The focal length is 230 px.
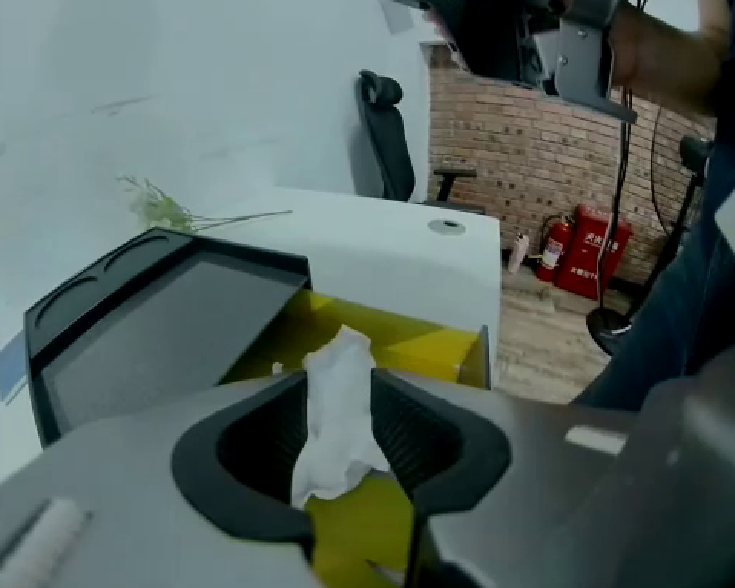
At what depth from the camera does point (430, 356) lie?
0.579 feet

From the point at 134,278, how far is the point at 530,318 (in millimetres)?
1452

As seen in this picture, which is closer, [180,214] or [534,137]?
[180,214]

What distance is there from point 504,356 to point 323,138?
117.4 cm

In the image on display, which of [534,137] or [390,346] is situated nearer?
[390,346]

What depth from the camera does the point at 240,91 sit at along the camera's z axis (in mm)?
386

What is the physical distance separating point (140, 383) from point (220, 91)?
0.604 meters

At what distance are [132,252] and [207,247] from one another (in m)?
0.104

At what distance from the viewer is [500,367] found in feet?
3.058

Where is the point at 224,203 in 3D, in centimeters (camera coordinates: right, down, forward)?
(-35.9, -22.3, 48.8)

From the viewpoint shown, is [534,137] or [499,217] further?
[499,217]

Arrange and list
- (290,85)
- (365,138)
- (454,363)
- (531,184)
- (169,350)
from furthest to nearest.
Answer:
(531,184) → (365,138) → (290,85) → (454,363) → (169,350)

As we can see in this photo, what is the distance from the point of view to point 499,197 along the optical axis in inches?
52.52

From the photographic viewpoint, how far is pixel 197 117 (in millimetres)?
331

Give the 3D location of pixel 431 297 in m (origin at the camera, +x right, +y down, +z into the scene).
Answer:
(0.070, 0.004, 0.249)

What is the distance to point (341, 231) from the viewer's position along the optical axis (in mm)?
367

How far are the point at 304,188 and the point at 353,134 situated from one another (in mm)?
398

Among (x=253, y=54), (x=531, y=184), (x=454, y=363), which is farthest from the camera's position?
(x=531, y=184)

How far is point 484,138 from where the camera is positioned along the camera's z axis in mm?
1183

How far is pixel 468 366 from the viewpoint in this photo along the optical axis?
0.160 meters

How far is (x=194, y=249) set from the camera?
203 millimetres

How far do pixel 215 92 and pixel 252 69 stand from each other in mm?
137

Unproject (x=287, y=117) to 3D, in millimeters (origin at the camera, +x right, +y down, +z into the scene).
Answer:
(-234, -532, 552)
